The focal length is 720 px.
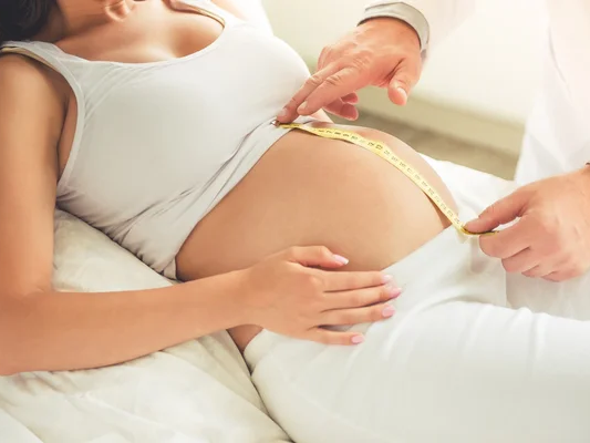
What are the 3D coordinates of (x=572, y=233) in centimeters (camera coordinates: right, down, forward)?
(40, 2, 106)

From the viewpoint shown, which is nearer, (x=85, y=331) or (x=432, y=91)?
(x=85, y=331)

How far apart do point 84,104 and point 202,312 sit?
41 cm

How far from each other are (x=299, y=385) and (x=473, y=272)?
0.32 metres

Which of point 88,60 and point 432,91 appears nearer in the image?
point 88,60

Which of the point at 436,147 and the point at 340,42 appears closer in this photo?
the point at 340,42

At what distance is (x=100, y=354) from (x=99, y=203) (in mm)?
287

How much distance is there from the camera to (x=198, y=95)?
1.18 metres

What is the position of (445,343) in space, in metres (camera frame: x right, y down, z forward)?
(0.20, 0.16, 0.96)

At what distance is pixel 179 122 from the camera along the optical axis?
1163mm

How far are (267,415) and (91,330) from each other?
28cm

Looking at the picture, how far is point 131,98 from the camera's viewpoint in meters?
1.16

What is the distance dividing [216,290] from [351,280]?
19cm

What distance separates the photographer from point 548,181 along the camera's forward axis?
1098 millimetres

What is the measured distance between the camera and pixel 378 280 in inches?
40.0

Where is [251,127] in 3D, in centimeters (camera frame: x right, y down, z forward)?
(-7, -16, 123)

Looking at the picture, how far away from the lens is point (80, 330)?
97 cm

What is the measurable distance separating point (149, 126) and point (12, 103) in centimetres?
21

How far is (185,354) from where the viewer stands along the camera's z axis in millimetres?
1042

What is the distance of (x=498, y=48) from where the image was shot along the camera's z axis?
213 cm

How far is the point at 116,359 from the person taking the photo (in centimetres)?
100

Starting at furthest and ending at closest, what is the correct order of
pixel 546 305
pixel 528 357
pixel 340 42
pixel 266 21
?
1. pixel 266 21
2. pixel 340 42
3. pixel 546 305
4. pixel 528 357

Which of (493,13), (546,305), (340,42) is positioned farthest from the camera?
(493,13)
